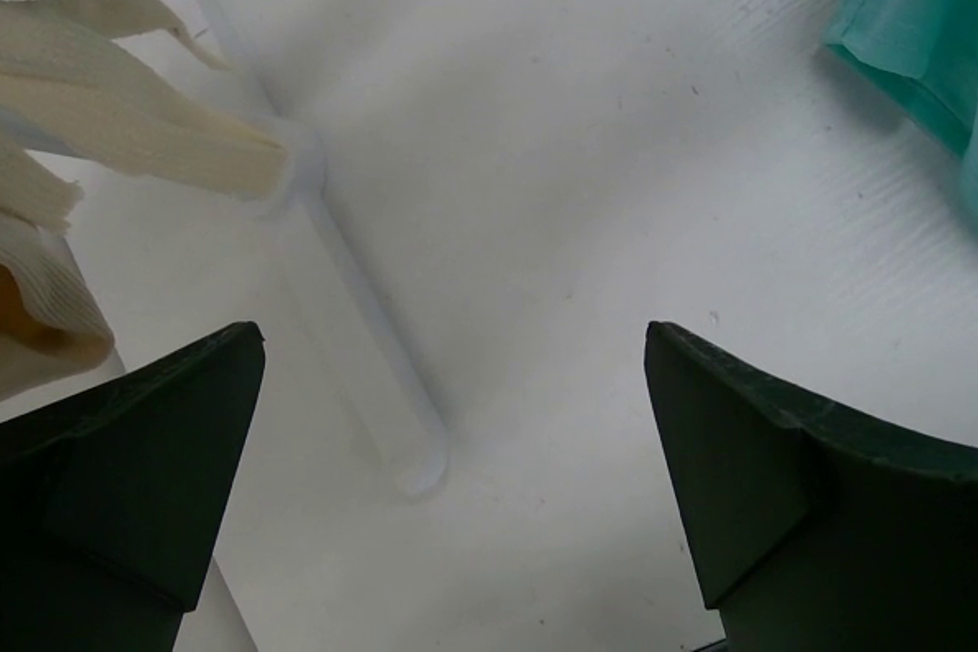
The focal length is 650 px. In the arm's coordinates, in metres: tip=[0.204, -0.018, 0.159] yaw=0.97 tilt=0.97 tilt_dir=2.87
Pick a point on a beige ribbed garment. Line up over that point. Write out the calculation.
Beige ribbed garment: at (25, 326)
Going straight down, the gripper lands at: (604, 304)
Offset right in the picture ~ -0.057 m
Offset up in the picture ~ 0.006 m, after correcting for the viewing angle (in raw pixels, the point is below the landing spot)
Picture right, in the arm's axes = (cos(yaw), sin(yaw)) = (cos(0.97), sin(0.97)) = (0.565, 0.825)
Picture up, in the arm's axes = (-sin(yaw), cos(yaw)) = (-0.825, 0.565)
Move = offset right * picture right + offset up * picture up = -0.057 * (0.565, 0.825) + 0.006 * (-0.825, 0.565) = (-0.037, -0.044) m
Goal = tip + move = (0.204, -0.018) + (-0.037, -0.044) = (0.167, -0.062) m
Distance to move = sqrt((-0.037)**2 + (-0.044)**2) = 0.057 m
Lined up to begin with (within 0.02 m)? 0.057 >= 0.02, so no
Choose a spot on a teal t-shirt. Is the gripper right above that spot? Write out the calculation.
Teal t-shirt: at (914, 25)
Going straight down, the gripper lands at: (604, 304)
Offset right in the picture ~ 0.111 m
Offset up in the picture ~ 0.094 m
Picture right, in the arm's axes = (cos(yaw), sin(yaw)) = (cos(0.97), sin(0.97)) = (0.565, 0.825)
Picture up, in the arm's axes = (-sin(yaw), cos(yaw)) = (-0.825, 0.565)
Move = offset right * picture right + offset up * picture up = 0.111 * (0.565, 0.825) + 0.094 * (-0.825, 0.565) = (-0.015, 0.145) m
Goal = tip + move = (0.204, -0.018) + (-0.015, 0.145) = (0.189, 0.127) m
Distance to move = sqrt((-0.015)**2 + 0.145**2) = 0.146 m
Lined up (within 0.02 m)? 0.146 >= 0.02, so no
